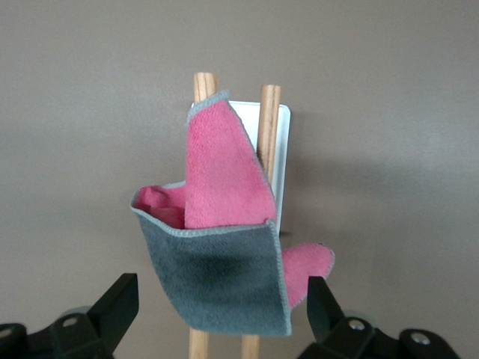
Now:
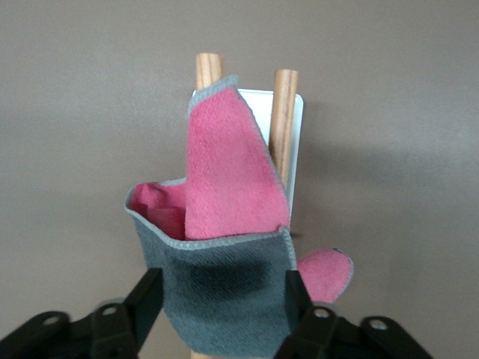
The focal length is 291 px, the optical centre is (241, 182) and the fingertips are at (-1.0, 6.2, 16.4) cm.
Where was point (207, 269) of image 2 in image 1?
[203, 253]
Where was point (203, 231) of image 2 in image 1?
[200, 221]
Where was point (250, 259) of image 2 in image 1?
[240, 245]
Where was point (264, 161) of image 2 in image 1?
[252, 162]
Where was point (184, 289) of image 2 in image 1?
[184, 271]
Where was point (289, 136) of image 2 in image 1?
[274, 141]
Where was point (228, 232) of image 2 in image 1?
[221, 223]
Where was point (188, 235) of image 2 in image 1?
[187, 225]
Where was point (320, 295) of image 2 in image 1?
[304, 280]
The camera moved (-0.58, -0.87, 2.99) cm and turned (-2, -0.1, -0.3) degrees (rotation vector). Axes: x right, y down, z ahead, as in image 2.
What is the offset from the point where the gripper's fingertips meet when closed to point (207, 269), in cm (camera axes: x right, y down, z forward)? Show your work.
Match in image 1: (203, 253)
Lens distortion: small
Without the rotation = (203, 253) rotated by (2, 0.1, 0.3) degrees = (203, 242)
Disparity in y = 242 − 269 = -27 px
Pixels from centre = 242 − 182 = 60 px
Depth = (focal length × move down − pixels from centre × move ahead) / disparity = (291 × (-0.87) − 60 × 2.99) / (-27) = (-253.17 − 179.4) / (-27) = -432.57 / (-27) = 16.0 cm
Right of the camera = (x − centre x) × depth / focal length = (207 − 241) × 16.0 / 291 = -1.9 cm
Down from the camera = (y − centre y) × depth / focal length = (269 − 182) × 16.0 / 291 = 4.8 cm
Offset = (right, down, depth) − fingertips = (-1.9, 4.8, 16.0) − (-1.0, 6.2, 16.4) = (-0.9, -1.4, -0.4) cm
Between the fingers? maybe
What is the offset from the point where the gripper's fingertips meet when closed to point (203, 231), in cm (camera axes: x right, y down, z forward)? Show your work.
Match in image 1: (200, 221)
Lens distortion: small
Without the rotation = (200, 221) rotated by (2, 0.1, 0.3) degrees = (201, 210)
Disparity in y = 210 − 231 = -21 px
Pixels from centre = 210 − 182 = 28 px
Depth = (focal length × move down − pixels from centre × move ahead) / disparity = (291 × (-0.87) − 28 × 2.99) / (-21) = (-253.17 − 83.72) / (-21) = -336.89 / (-21) = 16.0 cm
Right of the camera = (x − centre x) × depth / focal length = (203 − 241) × 16.0 / 291 = -2.1 cm
Down from the camera = (y − centre y) × depth / focal length = (231 − 182) × 16.0 / 291 = 2.7 cm
Offset = (right, down, depth) − fingertips = (-2.1, 2.7, 16.0) − (-1.0, 6.2, 16.4) = (-1.1, -3.5, -0.4) cm
Between the fingers? no
